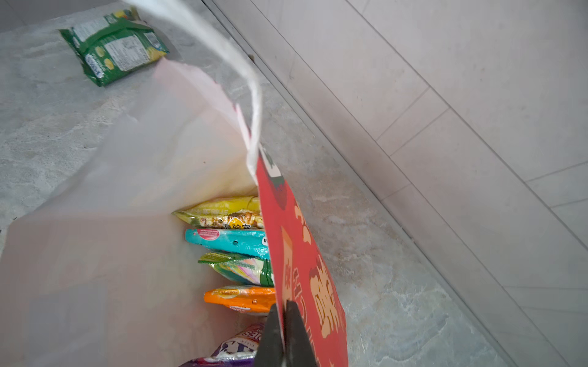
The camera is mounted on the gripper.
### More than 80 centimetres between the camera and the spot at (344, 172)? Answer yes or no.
No

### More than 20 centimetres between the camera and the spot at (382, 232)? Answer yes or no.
Yes

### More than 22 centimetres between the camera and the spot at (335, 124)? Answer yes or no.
Yes

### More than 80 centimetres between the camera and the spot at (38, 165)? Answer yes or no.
No

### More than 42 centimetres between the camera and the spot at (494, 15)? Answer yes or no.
No

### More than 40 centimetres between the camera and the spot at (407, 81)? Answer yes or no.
No

